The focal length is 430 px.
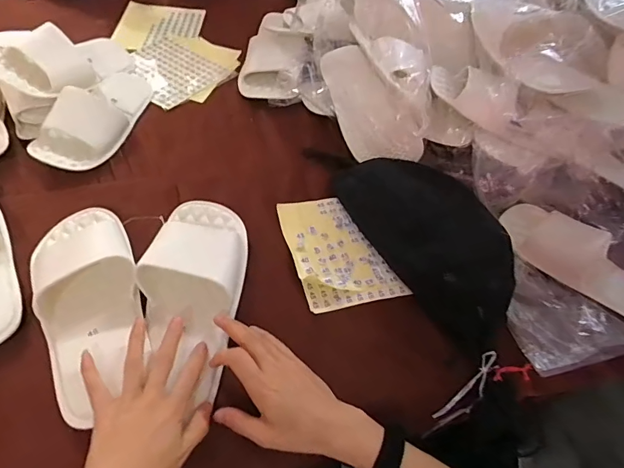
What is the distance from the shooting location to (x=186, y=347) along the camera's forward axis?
0.464 meters

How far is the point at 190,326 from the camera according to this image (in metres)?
0.472

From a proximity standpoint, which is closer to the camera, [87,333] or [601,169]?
[87,333]

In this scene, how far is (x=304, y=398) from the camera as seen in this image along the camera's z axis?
0.412 meters

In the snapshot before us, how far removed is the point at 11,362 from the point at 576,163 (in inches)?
28.29

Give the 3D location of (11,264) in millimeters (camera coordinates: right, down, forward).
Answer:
(-358, 37, 514)

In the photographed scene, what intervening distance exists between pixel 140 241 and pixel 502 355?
0.456 meters

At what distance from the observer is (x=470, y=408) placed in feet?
1.586

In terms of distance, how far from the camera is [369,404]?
17.33 inches

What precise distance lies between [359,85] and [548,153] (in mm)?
277

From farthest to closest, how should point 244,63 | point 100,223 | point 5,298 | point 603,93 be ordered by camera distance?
point 244,63
point 603,93
point 100,223
point 5,298

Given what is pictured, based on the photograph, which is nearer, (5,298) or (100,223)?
(5,298)

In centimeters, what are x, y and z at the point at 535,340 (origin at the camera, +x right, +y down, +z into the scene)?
(25.6, 12.2, 49.5)

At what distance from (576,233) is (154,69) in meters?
0.724

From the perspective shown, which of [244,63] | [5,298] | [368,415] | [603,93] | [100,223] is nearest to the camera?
[368,415]

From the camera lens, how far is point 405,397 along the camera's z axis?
1.497ft

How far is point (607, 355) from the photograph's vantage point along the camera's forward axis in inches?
19.25

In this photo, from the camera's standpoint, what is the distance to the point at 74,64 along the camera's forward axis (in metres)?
0.692

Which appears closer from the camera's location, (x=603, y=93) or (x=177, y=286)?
(x=177, y=286)

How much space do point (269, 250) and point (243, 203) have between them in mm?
86

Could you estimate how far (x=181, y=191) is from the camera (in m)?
0.612

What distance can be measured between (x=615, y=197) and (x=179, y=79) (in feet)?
2.343

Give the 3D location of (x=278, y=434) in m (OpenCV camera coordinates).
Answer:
(-0.032, 0.188, 0.405)
